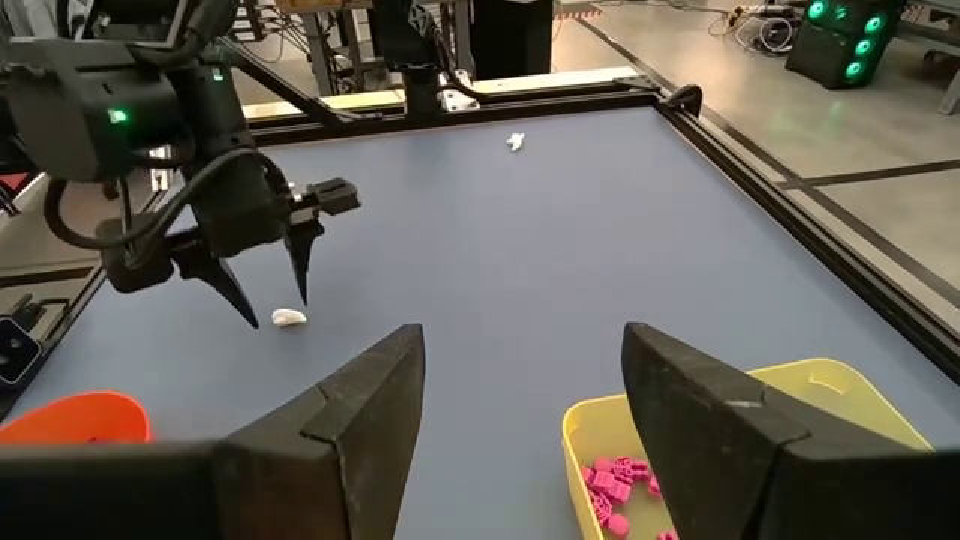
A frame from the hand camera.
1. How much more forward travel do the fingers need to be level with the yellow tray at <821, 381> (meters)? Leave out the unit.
0.17
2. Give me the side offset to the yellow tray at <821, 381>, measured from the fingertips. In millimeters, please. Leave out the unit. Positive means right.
206
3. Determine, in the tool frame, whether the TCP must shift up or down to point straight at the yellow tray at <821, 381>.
down
